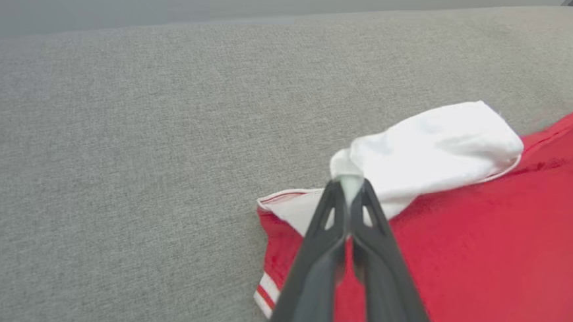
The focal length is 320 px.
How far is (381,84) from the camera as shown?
0.288m

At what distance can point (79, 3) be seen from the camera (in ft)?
1.414

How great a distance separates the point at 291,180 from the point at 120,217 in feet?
0.352

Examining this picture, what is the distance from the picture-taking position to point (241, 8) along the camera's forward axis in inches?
19.35

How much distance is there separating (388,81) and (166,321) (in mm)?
250

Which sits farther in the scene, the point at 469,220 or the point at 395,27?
the point at 395,27

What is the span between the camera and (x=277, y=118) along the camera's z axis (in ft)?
0.840

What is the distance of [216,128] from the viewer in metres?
0.247

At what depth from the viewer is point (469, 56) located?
324mm

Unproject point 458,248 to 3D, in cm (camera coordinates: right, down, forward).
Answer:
(12.3, 6.3, 21.7)

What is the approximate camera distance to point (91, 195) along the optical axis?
0.707 feet

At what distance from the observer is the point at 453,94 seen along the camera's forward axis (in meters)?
0.291

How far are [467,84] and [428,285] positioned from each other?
206 mm

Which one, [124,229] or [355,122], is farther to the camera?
[355,122]

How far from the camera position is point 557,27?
1.278 feet

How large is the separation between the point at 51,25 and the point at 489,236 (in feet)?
1.807

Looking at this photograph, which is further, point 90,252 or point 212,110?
point 212,110

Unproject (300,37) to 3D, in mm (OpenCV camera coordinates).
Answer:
(14, -118, 312)

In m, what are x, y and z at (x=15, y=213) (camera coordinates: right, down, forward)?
(-0.158, 0.031, 0.207)

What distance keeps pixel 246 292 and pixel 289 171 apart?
0.277 feet

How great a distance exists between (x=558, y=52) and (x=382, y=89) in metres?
0.268
